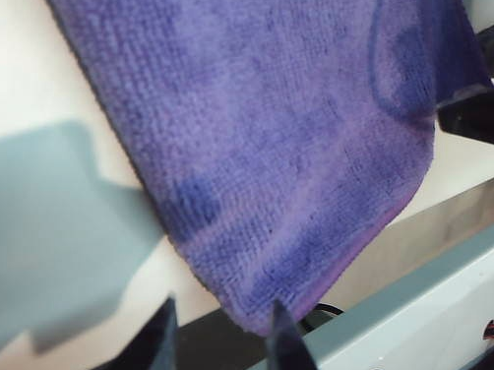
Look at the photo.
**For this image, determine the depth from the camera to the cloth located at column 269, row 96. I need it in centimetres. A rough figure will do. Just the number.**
14

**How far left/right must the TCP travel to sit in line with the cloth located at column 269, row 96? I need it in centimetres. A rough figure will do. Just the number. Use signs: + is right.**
1

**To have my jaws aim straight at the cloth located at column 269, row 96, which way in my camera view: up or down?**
up

